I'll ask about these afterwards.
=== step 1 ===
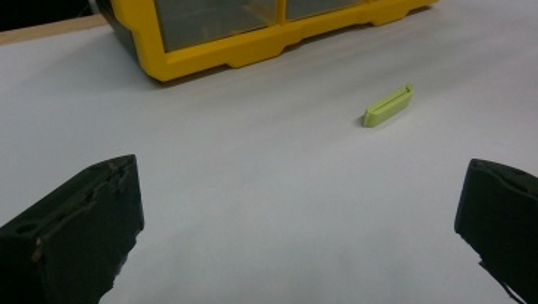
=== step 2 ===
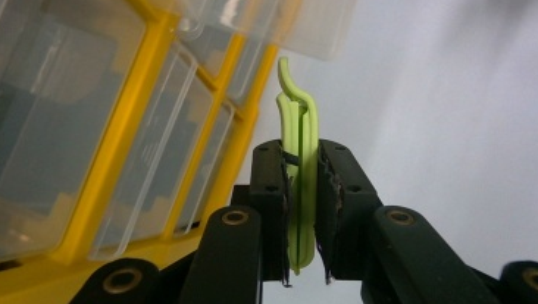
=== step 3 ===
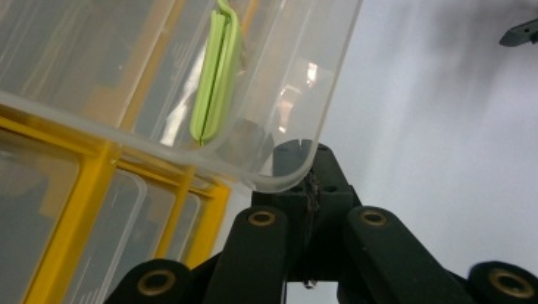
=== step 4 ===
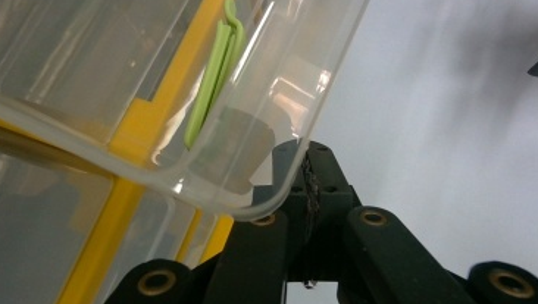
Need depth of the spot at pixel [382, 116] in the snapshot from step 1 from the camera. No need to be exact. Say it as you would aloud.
Twenty-four centimetres
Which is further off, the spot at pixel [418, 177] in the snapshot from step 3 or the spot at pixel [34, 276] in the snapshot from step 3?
The spot at pixel [418, 177] in the snapshot from step 3
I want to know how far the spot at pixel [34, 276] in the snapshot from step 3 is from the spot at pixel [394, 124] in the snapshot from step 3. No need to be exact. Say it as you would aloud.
Thirty-three centimetres
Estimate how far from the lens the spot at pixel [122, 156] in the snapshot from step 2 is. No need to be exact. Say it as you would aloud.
Fifteen centimetres
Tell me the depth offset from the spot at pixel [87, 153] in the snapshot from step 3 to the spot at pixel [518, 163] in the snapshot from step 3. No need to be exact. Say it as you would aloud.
Twenty centimetres
